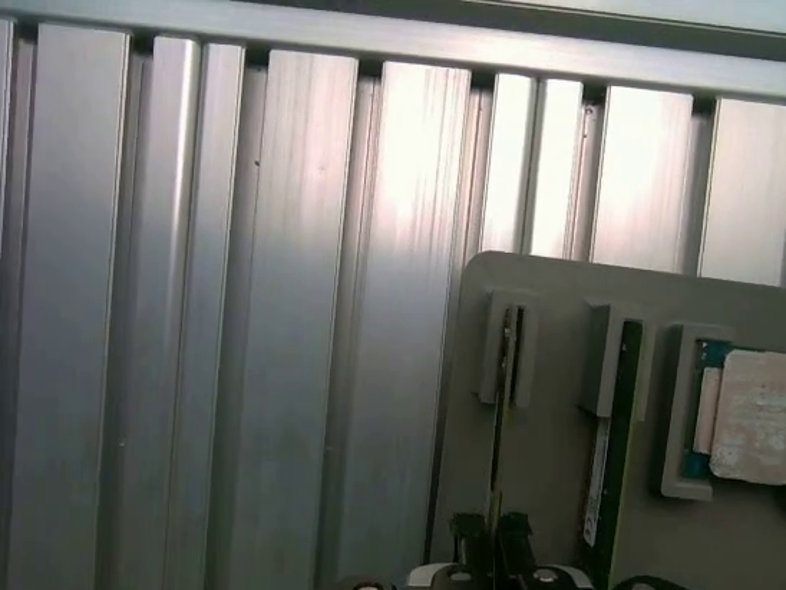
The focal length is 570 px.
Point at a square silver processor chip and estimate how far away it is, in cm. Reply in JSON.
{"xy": [779, 405], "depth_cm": 18.3}
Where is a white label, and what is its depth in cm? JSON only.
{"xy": [597, 477], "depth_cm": 18.5}
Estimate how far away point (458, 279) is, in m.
0.201
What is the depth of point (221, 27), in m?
0.197
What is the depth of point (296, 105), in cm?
19.9
